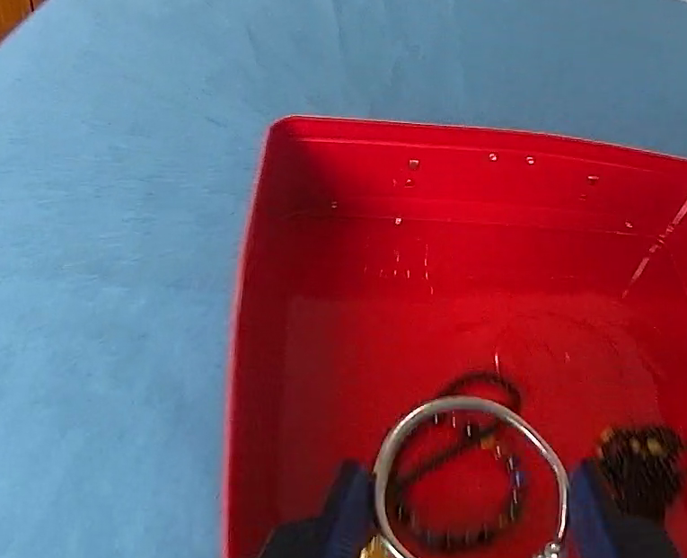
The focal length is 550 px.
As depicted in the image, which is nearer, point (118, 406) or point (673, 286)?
point (118, 406)

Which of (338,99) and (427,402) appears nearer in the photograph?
(427,402)

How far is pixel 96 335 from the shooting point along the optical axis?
25.8cm

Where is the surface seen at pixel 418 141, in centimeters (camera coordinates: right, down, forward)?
(3.5, -6.9, 26.7)

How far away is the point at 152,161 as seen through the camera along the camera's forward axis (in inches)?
13.33

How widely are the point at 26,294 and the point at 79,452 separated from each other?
0.339 feet

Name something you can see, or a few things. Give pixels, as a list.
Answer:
- silver bangle [472,500]

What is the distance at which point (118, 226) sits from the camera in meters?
0.303

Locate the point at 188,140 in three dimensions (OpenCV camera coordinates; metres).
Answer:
(-0.106, -0.092, 0.351)

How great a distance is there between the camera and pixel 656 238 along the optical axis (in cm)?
31.0

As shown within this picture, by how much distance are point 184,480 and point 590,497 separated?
0.174 meters

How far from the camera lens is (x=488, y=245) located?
0.993 ft

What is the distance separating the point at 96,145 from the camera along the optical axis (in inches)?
13.76

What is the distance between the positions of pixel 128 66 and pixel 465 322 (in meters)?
0.349

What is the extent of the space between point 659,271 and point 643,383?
0.282ft

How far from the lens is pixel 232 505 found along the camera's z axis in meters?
0.153

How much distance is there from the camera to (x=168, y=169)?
33.3 centimetres
